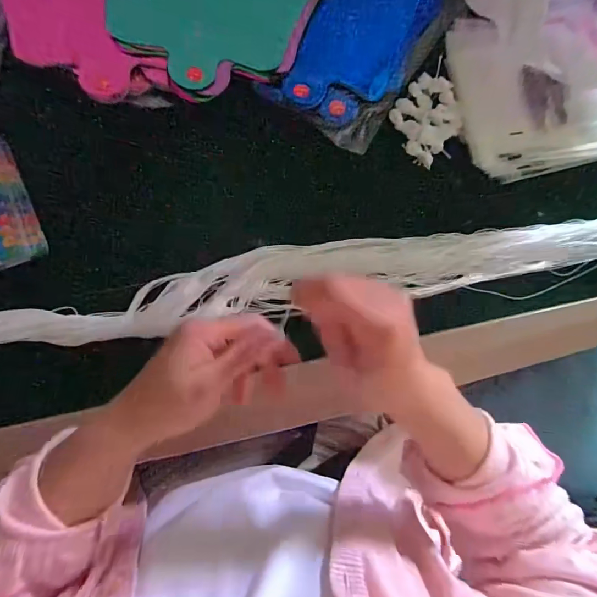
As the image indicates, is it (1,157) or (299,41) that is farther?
(299,41)

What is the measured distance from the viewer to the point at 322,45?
410 millimetres

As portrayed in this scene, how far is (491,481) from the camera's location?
288mm

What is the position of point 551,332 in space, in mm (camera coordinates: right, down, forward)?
(341, 46, 543)

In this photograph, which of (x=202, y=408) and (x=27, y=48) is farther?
(x=27, y=48)

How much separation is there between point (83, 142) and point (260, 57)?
0.617ft

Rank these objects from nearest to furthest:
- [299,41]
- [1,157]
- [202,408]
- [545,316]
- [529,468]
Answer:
[202,408] < [529,468] < [1,157] < [299,41] < [545,316]

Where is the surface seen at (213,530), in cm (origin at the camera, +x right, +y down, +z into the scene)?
(-6.2, 17.1, 29.6)

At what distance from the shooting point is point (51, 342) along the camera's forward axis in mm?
378

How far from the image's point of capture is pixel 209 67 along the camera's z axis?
38.8cm

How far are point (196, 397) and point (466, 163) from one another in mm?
371

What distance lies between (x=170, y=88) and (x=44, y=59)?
108 mm

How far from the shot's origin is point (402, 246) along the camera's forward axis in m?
0.410

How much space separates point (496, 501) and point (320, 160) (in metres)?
0.346

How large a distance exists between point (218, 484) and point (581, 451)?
49.1 cm

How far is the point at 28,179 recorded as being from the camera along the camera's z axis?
14.42 inches

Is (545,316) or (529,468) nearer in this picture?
(529,468)

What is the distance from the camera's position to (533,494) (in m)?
0.290

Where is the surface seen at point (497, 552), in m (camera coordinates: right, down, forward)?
(0.148, 0.189, 0.300)

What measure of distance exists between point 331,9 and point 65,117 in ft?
0.923

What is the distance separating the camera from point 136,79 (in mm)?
385

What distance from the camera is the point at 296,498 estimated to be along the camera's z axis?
13.45 inches

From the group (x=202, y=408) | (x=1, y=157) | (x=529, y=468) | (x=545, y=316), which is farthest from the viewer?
(x=545, y=316)
